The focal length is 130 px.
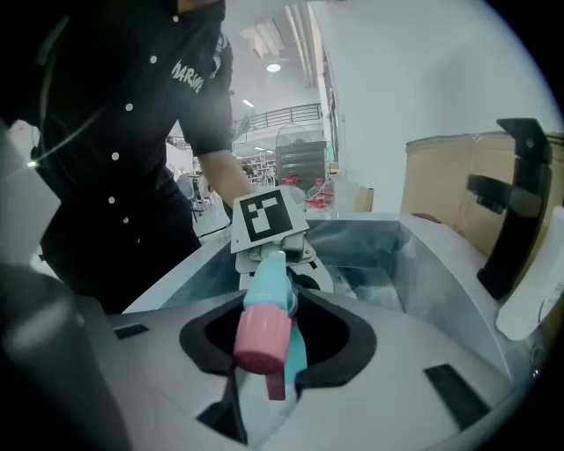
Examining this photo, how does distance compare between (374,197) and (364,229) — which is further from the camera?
(374,197)

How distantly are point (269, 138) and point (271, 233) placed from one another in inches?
236.31

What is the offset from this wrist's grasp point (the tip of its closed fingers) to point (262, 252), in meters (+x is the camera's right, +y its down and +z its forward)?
(-0.014, -0.017, 0.050)

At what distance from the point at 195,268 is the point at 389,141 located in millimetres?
826

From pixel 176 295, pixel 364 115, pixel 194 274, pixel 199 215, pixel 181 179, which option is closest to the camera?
pixel 176 295

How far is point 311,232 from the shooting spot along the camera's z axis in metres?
0.311

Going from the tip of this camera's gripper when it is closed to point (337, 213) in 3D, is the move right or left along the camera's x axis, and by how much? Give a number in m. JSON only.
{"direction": "right", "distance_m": 0.150}

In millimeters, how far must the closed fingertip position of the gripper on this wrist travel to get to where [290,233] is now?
62

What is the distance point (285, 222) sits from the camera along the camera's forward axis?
152 mm

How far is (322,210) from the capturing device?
807 millimetres

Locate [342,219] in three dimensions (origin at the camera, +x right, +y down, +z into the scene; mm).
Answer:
(138, -6, 276)

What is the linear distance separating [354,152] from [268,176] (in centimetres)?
397.6

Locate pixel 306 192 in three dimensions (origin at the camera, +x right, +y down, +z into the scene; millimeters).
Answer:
(255, -291, 1245)

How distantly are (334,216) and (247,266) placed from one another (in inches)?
8.99

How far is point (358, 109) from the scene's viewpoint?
2.550 ft

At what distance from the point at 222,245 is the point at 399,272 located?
0.360 meters

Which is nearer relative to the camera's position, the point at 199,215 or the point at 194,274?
the point at 194,274

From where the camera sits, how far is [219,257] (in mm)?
211

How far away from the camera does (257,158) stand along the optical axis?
5214mm

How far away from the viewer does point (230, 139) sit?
0.280 meters

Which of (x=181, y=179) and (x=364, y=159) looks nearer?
(x=364, y=159)

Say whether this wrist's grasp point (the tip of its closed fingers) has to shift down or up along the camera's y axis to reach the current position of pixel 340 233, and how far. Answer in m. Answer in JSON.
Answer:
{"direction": "up", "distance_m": 0.027}

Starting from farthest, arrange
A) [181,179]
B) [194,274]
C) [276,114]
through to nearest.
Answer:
1. [276,114]
2. [181,179]
3. [194,274]

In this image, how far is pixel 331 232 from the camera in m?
0.294

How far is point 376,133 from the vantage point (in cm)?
57.3

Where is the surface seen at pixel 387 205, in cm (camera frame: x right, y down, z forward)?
(53.6, -8.5, 55.5)

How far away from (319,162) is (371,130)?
55.1 cm
